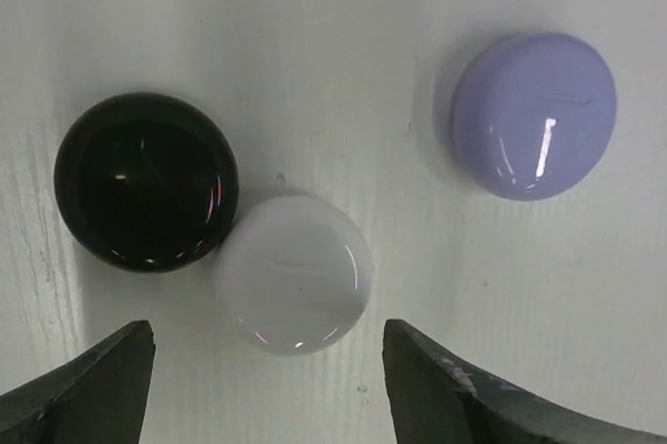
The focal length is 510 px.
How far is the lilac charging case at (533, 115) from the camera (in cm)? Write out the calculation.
Physical size ≈ 4.7 cm
Endpoints: (533, 34), (533, 199)
Size in pixels = 199 - 34 = 165 px
Depth = focal length * physical size / size in pixels = 510 * 4.7 / 165 = 14.5 cm
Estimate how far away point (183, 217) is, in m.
0.137
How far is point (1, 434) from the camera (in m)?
0.071
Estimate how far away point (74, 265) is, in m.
0.152
